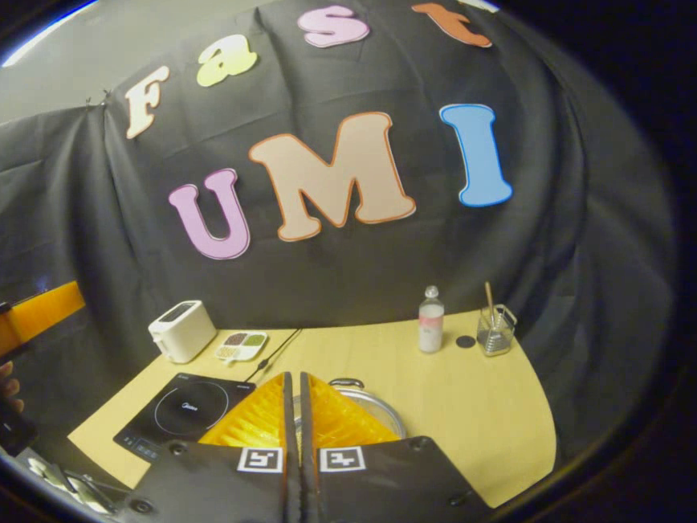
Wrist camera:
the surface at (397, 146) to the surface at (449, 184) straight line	16.3 centimetres
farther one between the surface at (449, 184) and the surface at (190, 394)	the surface at (449, 184)
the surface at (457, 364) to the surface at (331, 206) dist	54.4 centimetres
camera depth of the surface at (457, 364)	54.5 centimetres
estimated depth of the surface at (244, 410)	8.8 centimetres
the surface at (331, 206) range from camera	64.0 centimetres
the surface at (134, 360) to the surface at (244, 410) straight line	108.7 centimetres
